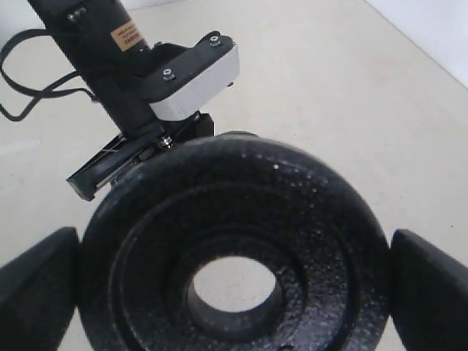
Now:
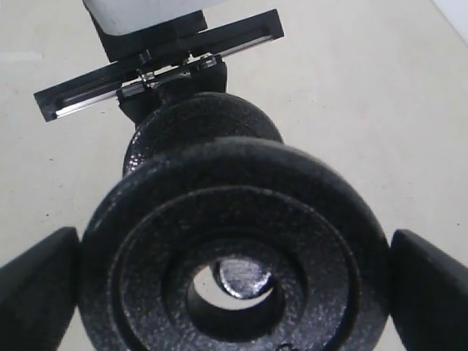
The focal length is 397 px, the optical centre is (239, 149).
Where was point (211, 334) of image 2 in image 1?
on the gripper
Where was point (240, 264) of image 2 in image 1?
moved
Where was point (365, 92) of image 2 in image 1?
[343, 117]
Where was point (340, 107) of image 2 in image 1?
[322, 135]
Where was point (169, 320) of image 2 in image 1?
on the gripper
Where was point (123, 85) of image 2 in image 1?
moved
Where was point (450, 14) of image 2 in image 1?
[408, 28]
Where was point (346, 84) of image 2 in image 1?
[324, 112]
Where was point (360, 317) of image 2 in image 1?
moved
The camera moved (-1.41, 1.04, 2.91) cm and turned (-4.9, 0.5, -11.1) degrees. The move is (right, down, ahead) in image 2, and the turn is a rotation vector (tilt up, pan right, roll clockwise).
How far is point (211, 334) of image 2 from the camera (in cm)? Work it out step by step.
In image 1: it moves with the camera, so can't triangulate
Depth: about 6.6 cm
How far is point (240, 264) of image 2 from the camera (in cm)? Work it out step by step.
In image 1: it moved, so can't triangulate
Depth: about 9.8 cm
